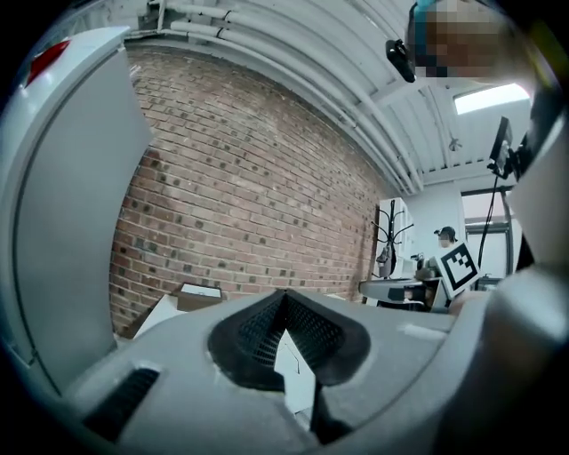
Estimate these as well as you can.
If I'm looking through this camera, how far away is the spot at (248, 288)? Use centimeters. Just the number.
72.9

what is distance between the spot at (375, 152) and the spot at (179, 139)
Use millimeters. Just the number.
2047

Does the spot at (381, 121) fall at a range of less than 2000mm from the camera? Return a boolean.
true

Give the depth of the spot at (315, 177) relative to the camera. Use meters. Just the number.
1.014

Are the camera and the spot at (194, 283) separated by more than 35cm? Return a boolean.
true

